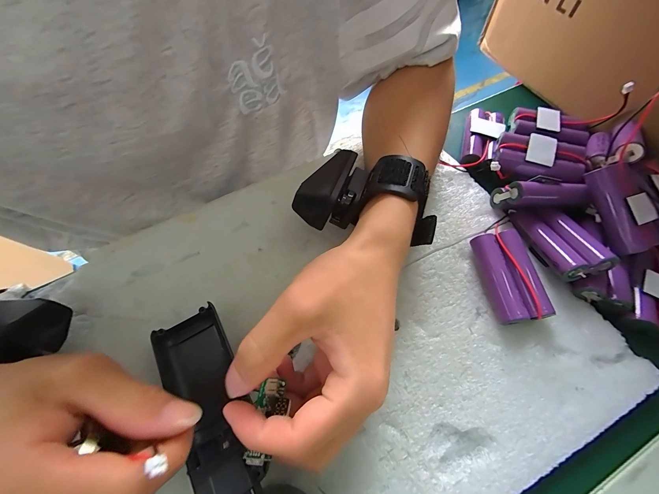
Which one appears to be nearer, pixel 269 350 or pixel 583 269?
pixel 269 350

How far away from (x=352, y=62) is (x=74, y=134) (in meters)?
0.201

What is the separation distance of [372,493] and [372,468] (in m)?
0.011

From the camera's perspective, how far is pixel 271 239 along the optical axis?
0.235m

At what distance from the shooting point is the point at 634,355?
19.3 centimetres

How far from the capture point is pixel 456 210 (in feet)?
0.799

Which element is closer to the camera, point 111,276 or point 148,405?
point 148,405

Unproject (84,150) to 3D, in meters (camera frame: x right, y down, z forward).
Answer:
(-0.152, -0.060, 0.175)

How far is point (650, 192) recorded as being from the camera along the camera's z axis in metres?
0.212

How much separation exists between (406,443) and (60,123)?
0.271 meters

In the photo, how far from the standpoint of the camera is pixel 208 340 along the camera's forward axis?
0.604 ft

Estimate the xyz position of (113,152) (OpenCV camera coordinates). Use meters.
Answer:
(-0.140, -0.061, 0.183)

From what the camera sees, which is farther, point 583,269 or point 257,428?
point 583,269

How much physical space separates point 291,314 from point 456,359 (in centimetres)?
13.2

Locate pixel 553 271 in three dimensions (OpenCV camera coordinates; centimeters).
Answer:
(16.7, 1.8, 21.0)

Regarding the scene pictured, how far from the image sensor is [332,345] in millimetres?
132

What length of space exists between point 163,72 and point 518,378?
28.9 cm

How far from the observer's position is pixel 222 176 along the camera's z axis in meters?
0.259

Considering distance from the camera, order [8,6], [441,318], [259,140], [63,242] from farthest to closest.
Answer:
[63,242]
[259,140]
[441,318]
[8,6]

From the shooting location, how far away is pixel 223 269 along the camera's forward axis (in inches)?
8.91

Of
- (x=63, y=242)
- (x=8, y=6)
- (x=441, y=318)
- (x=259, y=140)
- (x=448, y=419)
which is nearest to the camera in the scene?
(x=8, y=6)

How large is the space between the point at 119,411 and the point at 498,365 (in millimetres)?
214

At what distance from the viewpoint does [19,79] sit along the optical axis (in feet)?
0.425
